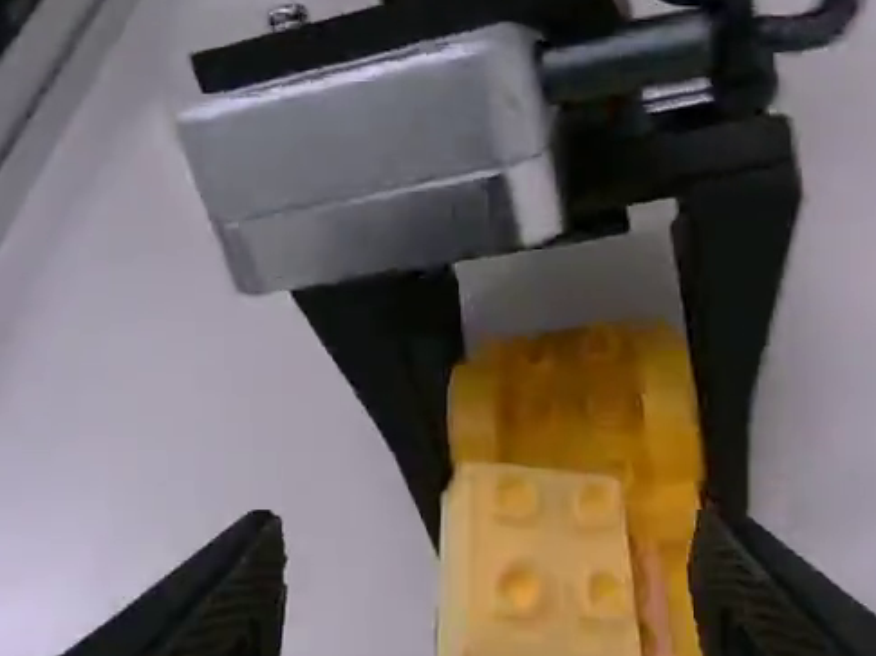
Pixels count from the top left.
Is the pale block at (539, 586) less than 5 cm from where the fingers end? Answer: Yes
